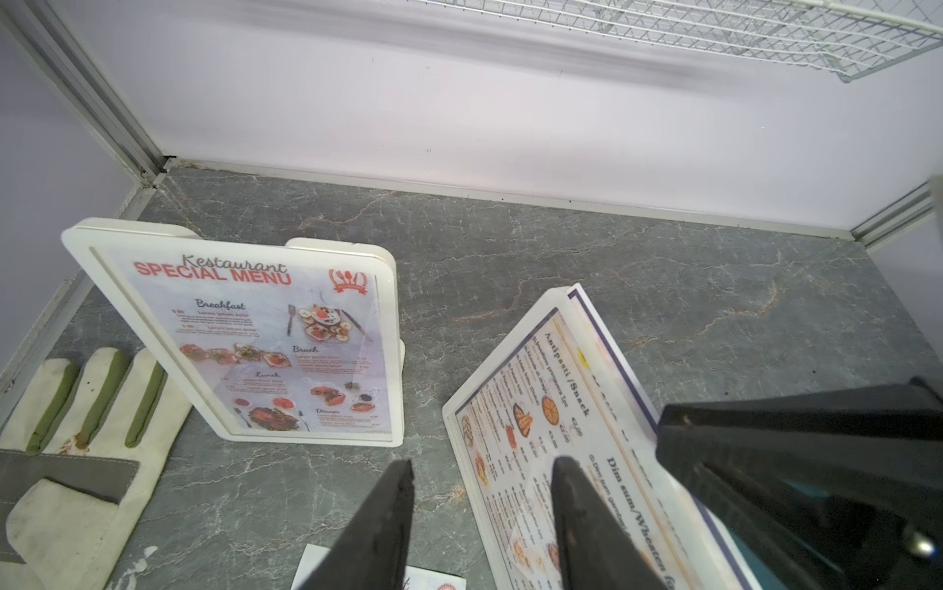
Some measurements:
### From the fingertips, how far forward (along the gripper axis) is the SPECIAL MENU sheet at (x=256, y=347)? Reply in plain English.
12.4 cm ahead.

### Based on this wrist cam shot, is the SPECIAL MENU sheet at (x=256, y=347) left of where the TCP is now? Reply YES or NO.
YES

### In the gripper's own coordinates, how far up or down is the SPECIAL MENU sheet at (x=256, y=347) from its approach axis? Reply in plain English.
Move 4.7 cm down.

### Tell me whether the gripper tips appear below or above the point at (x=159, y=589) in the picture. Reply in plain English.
The gripper tips appear above the point at (x=159, y=589) in the picture.

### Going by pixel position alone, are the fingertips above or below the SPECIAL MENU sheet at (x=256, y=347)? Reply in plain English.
In the shot, the fingertips are below the SPECIAL MENU sheet at (x=256, y=347).

